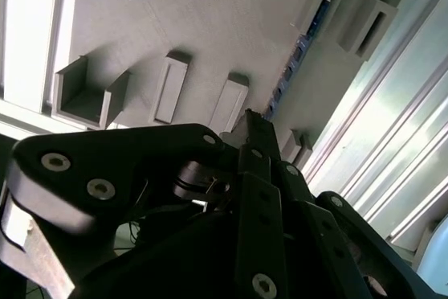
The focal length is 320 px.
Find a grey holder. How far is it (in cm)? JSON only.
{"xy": [81, 104], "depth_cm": 23.7}
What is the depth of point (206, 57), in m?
0.235
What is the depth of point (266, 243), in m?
0.076
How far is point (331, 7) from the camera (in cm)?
19.2
